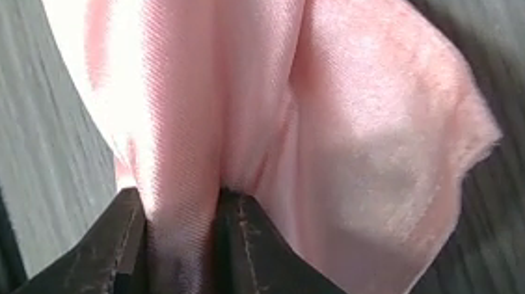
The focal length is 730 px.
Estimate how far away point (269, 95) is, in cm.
12.9
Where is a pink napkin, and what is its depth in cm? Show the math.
Location: (237, 54)
Endpoints: (100, 124), (453, 48)
Span in the image = √((453 − 100)² + (124 − 48)²) = 361 px
Actual span ≈ 6.3 cm
Depth = focal length × actual span ÷ span in the image = 730 × 6.3 ÷ 361 = 12.7 cm
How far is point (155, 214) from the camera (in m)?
0.13
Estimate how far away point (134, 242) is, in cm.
11.0
